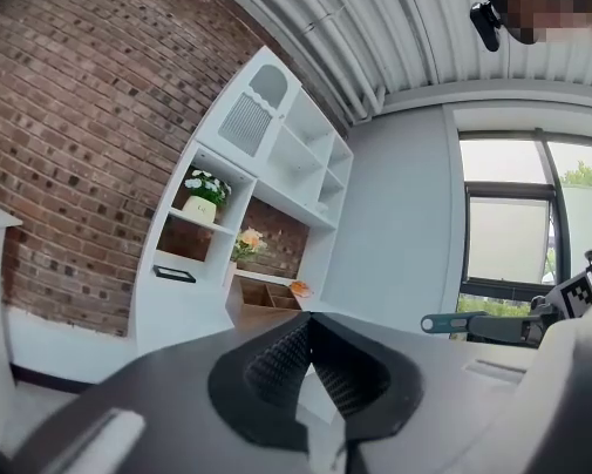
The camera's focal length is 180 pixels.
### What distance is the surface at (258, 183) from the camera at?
The surface at (258, 183) is at a depth of 79.7 centimetres.

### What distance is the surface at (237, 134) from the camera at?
The surface at (237, 134) is at a depth of 63.2 centimetres.

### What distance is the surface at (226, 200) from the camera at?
The surface at (226, 200) is at a depth of 73.5 centimetres.

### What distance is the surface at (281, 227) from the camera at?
The surface at (281, 227) is at a depth of 129.3 centimetres.

